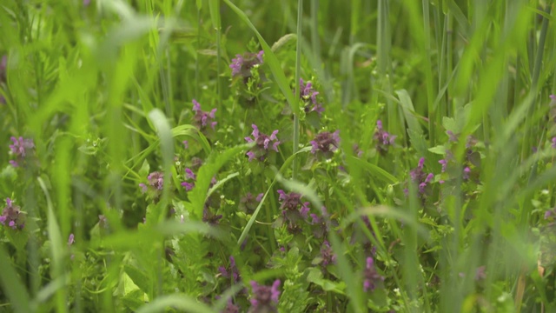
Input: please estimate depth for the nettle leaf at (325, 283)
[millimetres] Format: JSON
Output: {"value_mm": 732}
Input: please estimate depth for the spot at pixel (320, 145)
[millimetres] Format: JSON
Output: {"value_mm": 783}
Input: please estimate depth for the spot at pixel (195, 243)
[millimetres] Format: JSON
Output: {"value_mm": 733}
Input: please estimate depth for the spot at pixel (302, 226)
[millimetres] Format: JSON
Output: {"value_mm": 794}
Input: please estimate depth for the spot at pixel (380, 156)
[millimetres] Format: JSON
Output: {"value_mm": 908}
